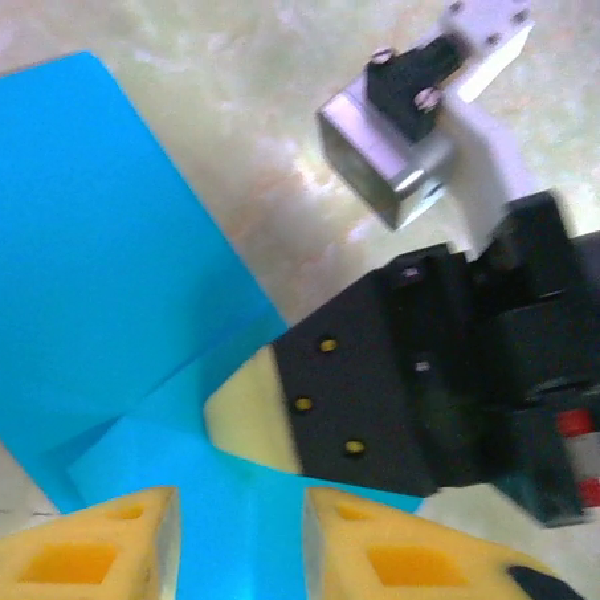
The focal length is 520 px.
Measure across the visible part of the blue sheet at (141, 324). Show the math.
Physical span: about 9.8 cm
Endpoints: (2, 439), (232, 251)
Span in pixels = sqrt((232 - 2)^2 + (439 - 251)^2) = 297 px
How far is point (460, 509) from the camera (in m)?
0.224
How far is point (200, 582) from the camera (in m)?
0.159
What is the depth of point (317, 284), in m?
0.209
